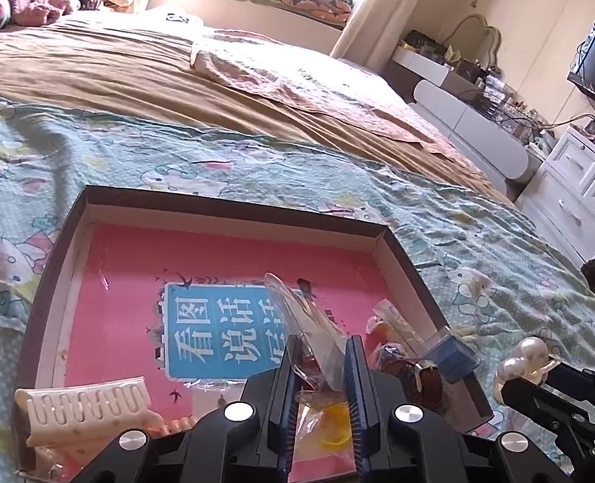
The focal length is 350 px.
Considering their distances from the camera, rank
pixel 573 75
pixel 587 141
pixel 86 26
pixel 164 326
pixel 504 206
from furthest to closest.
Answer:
pixel 573 75 → pixel 587 141 → pixel 86 26 → pixel 504 206 → pixel 164 326

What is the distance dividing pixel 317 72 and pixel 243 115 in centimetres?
65.2

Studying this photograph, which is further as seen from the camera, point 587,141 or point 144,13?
point 144,13

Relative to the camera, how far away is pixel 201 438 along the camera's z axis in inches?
2.53

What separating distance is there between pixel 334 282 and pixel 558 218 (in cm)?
139.2

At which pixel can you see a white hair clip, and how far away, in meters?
(84, 407), 0.126 meters

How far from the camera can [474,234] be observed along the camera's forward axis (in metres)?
0.53

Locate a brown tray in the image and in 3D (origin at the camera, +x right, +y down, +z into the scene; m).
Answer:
[233,211], at (-0.057, -0.027, 0.302)

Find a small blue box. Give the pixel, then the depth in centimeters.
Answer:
(455, 356), 21.5 centimeters

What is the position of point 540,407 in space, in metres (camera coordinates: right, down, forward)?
(0.124, 0.084, 0.130)

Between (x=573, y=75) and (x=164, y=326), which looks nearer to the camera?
(x=164, y=326)

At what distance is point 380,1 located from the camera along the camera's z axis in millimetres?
2157

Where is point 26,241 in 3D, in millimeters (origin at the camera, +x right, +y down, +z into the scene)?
(-225, -5, 221)

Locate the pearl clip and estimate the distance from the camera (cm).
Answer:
(527,356), 16.2 cm

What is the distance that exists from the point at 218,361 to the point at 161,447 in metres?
0.15

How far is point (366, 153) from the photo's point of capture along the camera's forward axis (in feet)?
2.03

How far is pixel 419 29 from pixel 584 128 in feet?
5.57

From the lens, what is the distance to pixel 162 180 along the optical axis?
1.189 feet

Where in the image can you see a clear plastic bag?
(306, 323)

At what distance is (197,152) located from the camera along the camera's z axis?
43.4cm

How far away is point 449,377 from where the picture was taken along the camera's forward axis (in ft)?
0.75

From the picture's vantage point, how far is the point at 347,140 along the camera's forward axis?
2.124 ft
